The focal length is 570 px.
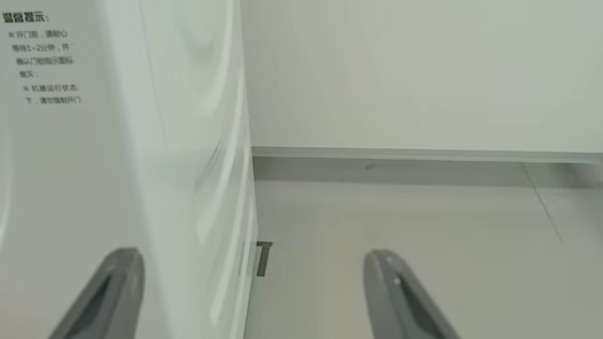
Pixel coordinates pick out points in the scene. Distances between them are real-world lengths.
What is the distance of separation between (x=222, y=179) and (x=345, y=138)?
0.465 meters

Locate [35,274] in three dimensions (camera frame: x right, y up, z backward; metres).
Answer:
(-0.158, -0.062, -0.316)

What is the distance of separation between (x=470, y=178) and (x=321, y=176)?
0.250 meters

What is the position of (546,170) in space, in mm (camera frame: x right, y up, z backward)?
(413, -4, -1024)

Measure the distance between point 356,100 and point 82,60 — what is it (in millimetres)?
669

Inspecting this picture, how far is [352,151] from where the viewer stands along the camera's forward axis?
0.942 meters

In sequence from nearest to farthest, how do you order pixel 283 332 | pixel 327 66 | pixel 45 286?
pixel 45 286 < pixel 283 332 < pixel 327 66

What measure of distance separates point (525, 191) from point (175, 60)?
77.0 cm

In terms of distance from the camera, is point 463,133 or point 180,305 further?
point 463,133

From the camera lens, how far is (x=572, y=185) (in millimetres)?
984

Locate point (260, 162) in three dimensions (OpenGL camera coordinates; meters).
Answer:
(-0.078, 0.012, -1.042)

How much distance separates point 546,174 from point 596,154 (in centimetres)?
10.2

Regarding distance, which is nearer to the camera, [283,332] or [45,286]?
[45,286]

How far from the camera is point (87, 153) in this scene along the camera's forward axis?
0.901ft

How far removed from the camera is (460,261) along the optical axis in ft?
2.673

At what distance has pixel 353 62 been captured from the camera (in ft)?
2.818

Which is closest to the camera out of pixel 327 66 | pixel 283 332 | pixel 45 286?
pixel 45 286

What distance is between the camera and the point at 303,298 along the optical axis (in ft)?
2.449

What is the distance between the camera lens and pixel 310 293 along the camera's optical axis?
2.464ft

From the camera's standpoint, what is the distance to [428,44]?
839mm

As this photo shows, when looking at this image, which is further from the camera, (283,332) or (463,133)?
(463,133)

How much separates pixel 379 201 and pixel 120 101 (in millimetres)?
718

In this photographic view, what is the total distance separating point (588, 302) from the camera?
74.3 centimetres
